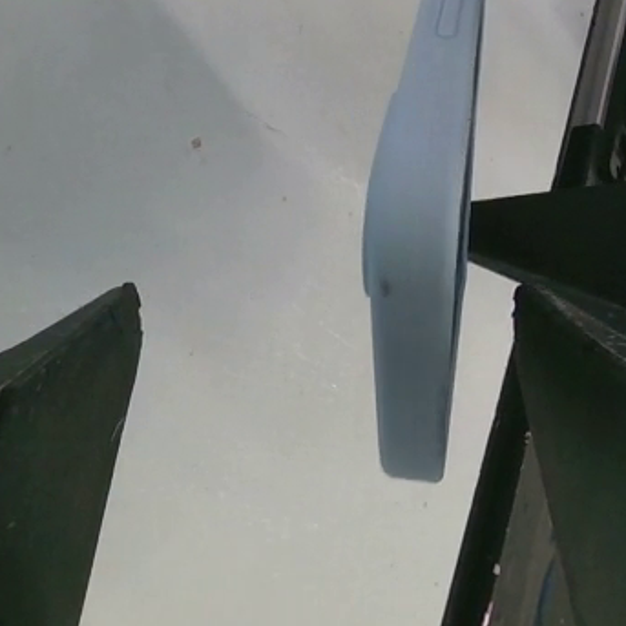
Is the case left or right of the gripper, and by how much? 0.6 inches right
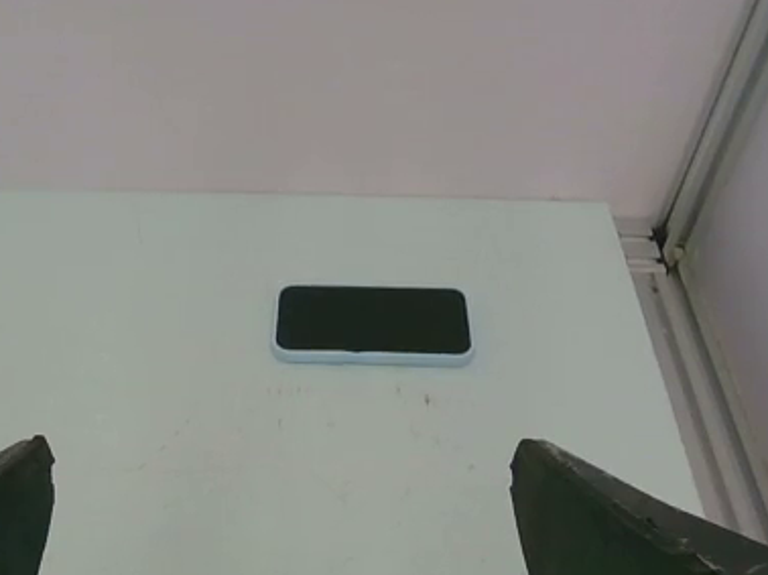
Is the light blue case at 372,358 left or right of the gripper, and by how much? 2.5 inches right
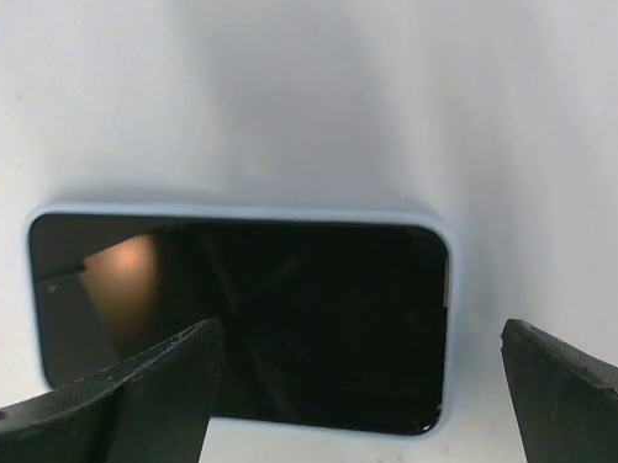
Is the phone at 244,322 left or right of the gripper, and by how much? 1.6 inches left
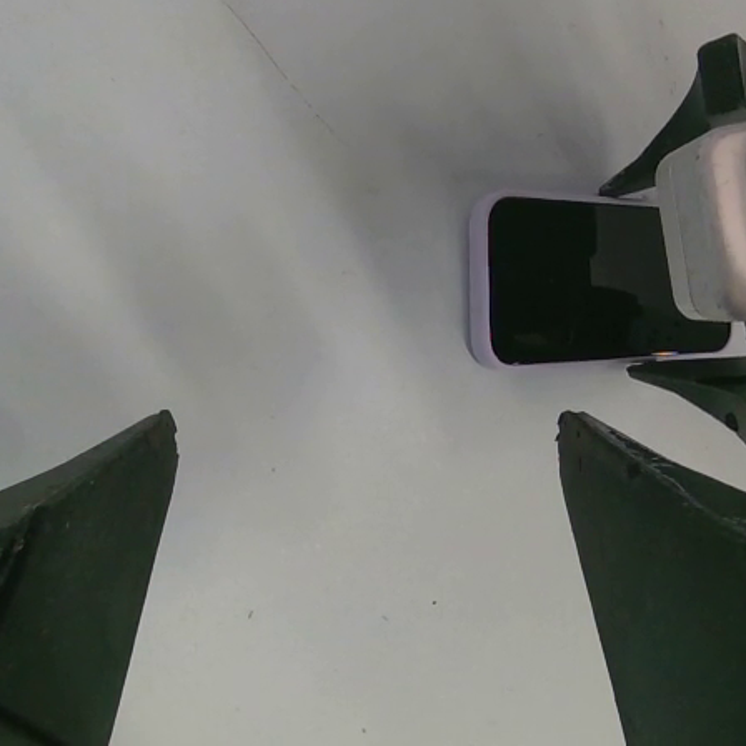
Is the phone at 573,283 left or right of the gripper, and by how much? 3.6 inches right
